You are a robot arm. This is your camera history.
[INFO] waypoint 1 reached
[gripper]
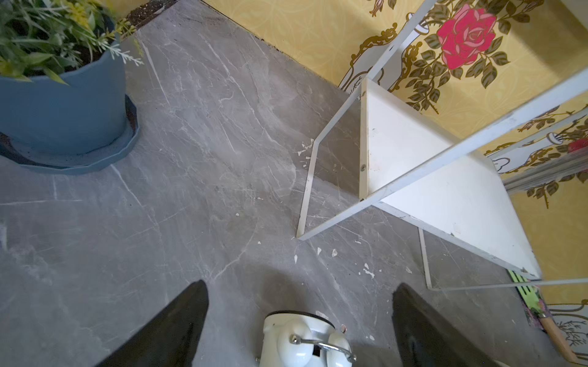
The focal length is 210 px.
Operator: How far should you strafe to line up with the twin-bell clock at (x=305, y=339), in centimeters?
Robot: right by 0.9 centimeters
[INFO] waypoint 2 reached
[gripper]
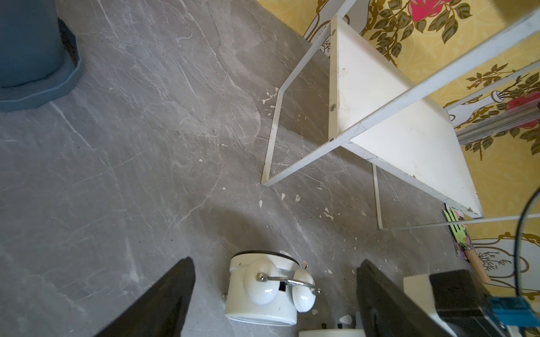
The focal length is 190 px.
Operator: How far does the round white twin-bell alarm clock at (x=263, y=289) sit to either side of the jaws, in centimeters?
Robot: left by 0.7 centimeters
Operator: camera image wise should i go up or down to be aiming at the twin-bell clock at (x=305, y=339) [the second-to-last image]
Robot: down
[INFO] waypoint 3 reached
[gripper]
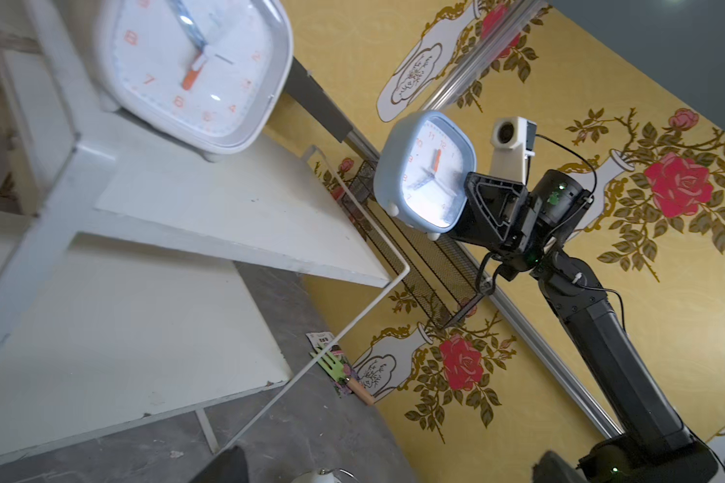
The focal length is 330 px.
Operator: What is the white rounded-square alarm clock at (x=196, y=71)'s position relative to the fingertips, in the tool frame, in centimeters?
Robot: left by 10.0 centimeters; up by 10.4 centimeters; forward by 14.3 centimeters
